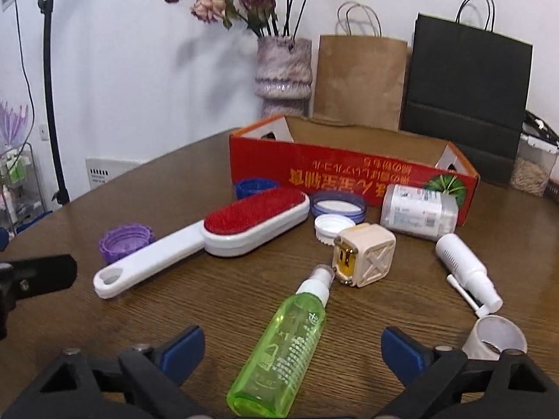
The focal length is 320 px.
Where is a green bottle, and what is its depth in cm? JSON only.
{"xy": [283, 353], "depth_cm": 16.4}
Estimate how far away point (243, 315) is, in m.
0.228
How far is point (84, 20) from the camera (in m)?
0.767
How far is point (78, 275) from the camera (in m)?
0.249
